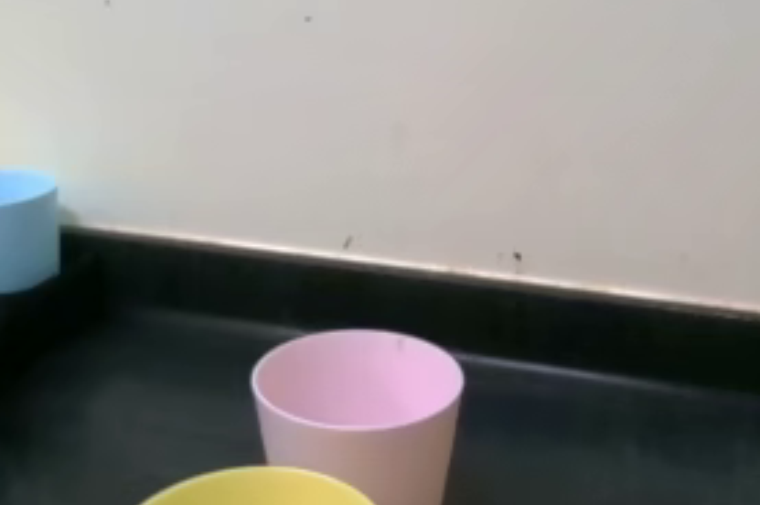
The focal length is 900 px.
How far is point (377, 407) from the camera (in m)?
0.356
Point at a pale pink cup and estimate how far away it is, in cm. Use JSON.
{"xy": [358, 391], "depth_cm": 35.4}
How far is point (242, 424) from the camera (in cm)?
44.9
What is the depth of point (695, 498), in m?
0.401
